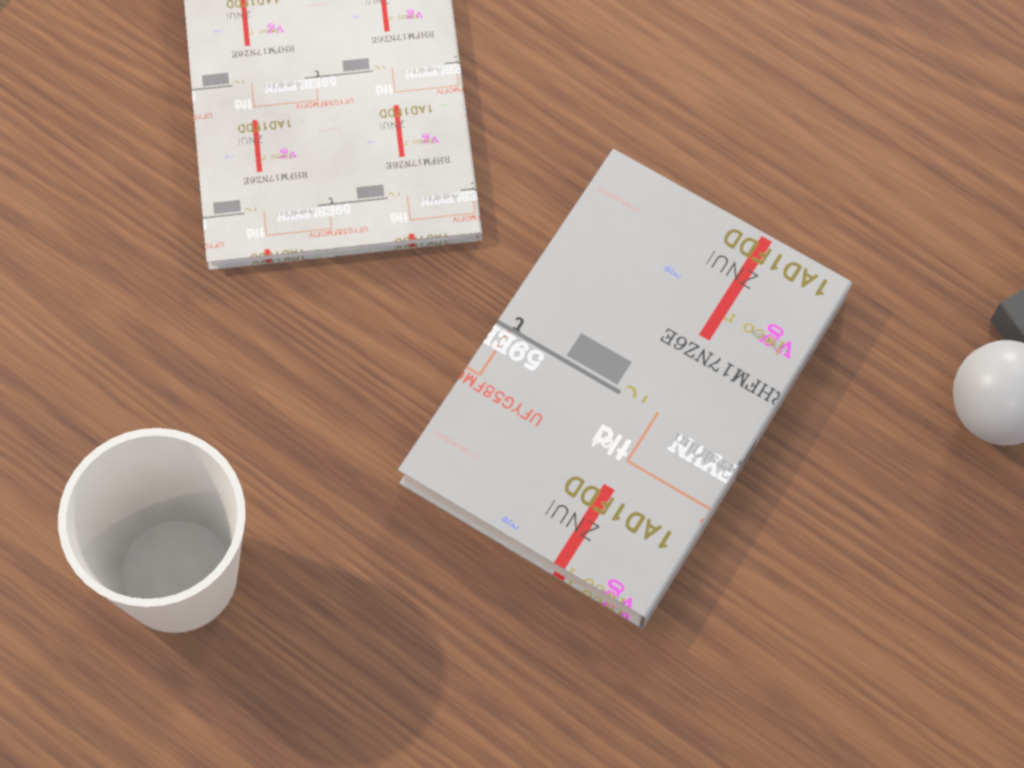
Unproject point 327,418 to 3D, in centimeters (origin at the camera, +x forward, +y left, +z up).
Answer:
(106.8, 8.3, -1.6)

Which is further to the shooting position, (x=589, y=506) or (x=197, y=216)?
(x=197, y=216)

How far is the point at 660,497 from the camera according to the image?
1036 mm

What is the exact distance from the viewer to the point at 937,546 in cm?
105.1

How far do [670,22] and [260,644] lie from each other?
1.181 ft

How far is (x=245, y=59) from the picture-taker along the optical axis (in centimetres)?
112.1

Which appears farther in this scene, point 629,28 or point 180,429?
point 629,28

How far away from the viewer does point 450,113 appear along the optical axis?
111.2 cm

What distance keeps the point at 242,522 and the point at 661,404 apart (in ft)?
0.667

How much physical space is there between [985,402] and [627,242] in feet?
0.578

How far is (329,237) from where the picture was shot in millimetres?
1089

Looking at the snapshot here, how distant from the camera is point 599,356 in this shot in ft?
3.475

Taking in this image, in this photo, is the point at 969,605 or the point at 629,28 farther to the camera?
the point at 629,28

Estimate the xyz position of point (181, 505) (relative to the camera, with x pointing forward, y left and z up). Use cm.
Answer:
(103.2, 14.4, -5.3)

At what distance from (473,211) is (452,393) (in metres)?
0.094

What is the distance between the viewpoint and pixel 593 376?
3.464 ft

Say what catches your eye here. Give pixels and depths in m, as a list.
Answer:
- cup [156, 527]: 1.045 m

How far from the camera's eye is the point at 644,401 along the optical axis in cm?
105.2
